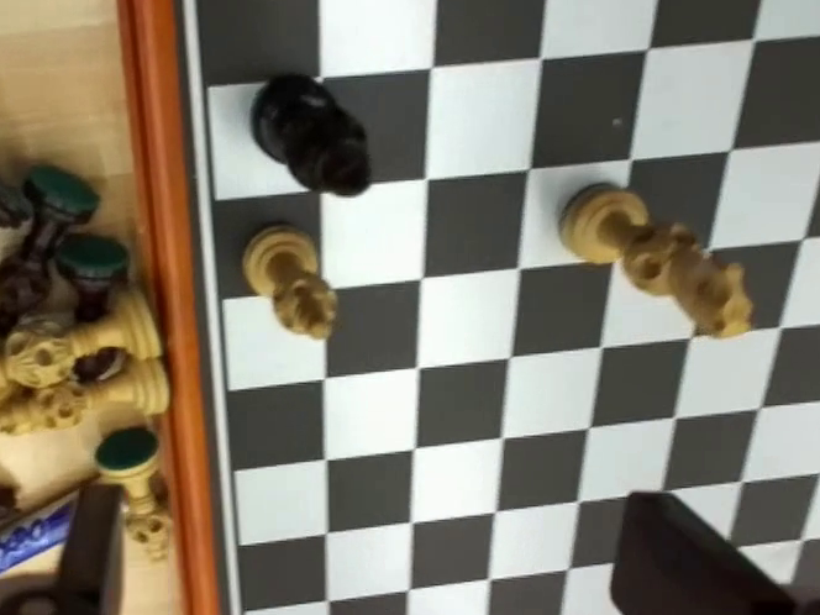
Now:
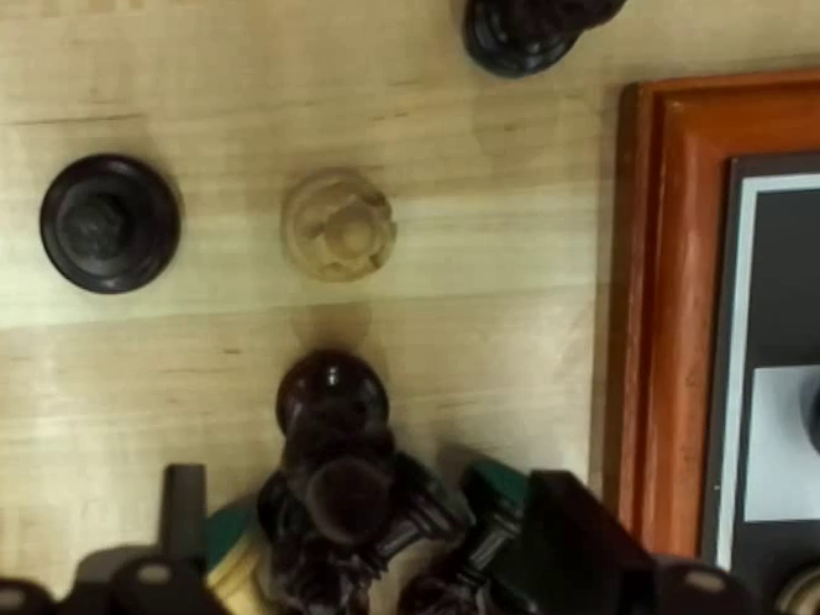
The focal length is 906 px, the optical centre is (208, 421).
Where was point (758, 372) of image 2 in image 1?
[211, 90]
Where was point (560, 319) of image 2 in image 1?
[87, 53]
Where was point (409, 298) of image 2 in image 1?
out of view
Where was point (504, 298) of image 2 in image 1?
[41, 37]
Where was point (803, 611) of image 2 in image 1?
[251, 259]
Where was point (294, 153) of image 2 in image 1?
out of view
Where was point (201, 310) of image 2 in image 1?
out of view
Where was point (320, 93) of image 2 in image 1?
out of view
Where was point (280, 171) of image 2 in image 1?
out of view
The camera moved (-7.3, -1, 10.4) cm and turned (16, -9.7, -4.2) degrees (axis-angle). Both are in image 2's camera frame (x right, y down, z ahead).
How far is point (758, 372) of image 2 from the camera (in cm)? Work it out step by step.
Match in image 1: (211, 90)
Lens distortion: small
With the camera's turn undone = (211, 90) rotated by (-16, 9.7, 4.2) degrees = (376, 360)
Disparity in x = 376 - 758 = -382 px
Pixels from centre = 376 - 208 = 168 px
Depth = (focal length × move right - pixels from centre × move ahead) / disparity = (906 × (-7.3) - 168 × 10.4) / (-382) = (-6613.8 - 1747.2) / (-382) = -8361 / (-382) = 21.9 cm
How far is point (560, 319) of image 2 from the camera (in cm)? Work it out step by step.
Match in image 1: (87, 53)
Lens distortion: small
With the camera's turn undone = (87, 53) rotated by (-16, 9.7, 4.2) degrees = (261, 324)
Disparity in x = 261 - 560 = -299 px
Pixels from centre = 261 - 208 = 53 px
Depth = (focal length × move right - pixels from centre × move ahead) / disparity = (906 × (-7.3) - 53 × 10.4) / (-299) = (-6613.8 - 551.2) / (-299) = -7165 / (-299) = 24.0 cm
